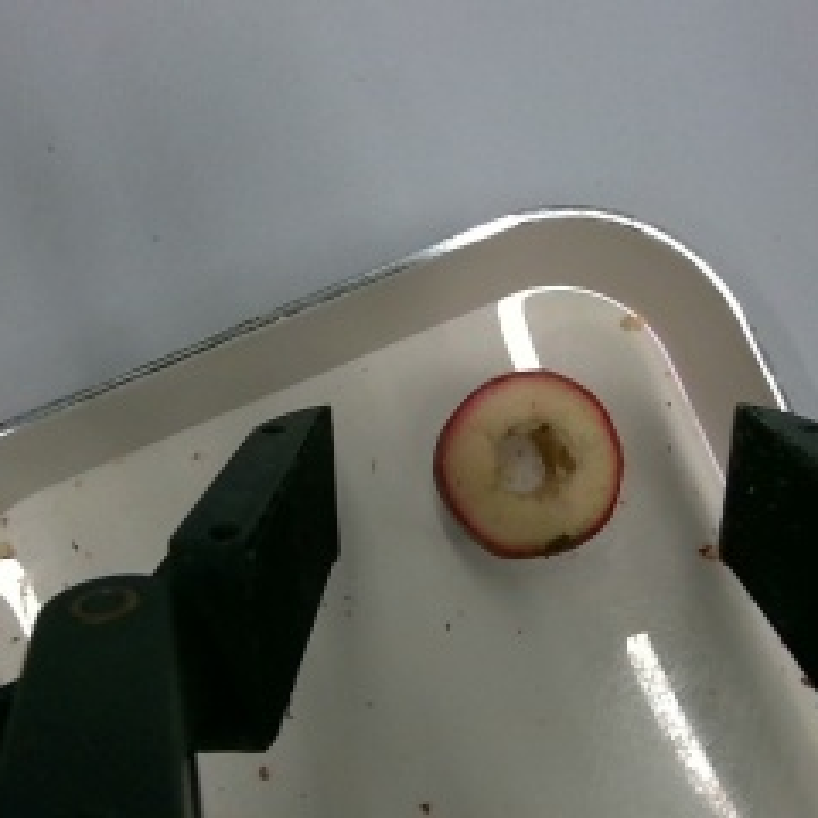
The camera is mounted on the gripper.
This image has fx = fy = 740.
(1) To put the shallow white tray at (574, 683) dead centre, is aiming the camera a bit more to the left the correct fix?
Solution: No.
(2) If the robot kept only the right half of the image, would the part of the shallow white tray at (574, 683) still be visible?
Solution: Yes.
